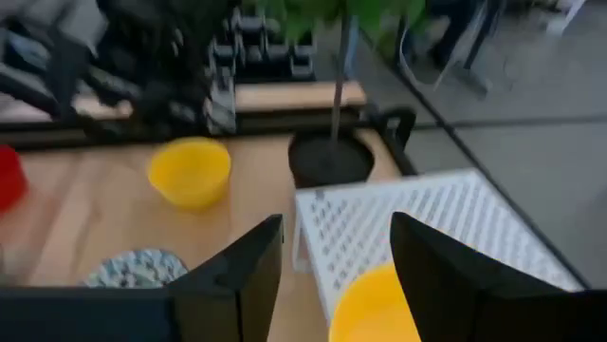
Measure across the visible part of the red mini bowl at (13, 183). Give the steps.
Physical span ≈ 8.1 cm
Edge pixels: (13, 150), (13, 204)
Apparent span = 204 − 150 = 54 px
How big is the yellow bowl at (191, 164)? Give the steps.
Physical span ≈ 11.4 cm
Edge pixels: (148, 173), (229, 173)
Apparent span = 229 − 148 = 81 px
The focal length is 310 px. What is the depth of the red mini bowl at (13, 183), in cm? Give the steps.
Depth = focal length × physical span / apparent span = 310 × 8.1 / 54 = 46.5 cm
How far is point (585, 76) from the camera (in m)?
2.987
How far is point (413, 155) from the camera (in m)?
1.922
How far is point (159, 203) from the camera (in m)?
0.465
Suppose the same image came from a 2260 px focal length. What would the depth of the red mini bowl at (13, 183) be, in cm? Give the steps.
Depth = focal length × physical span / apparent span = 2260 × 8.1 / 54 = 339.0 cm
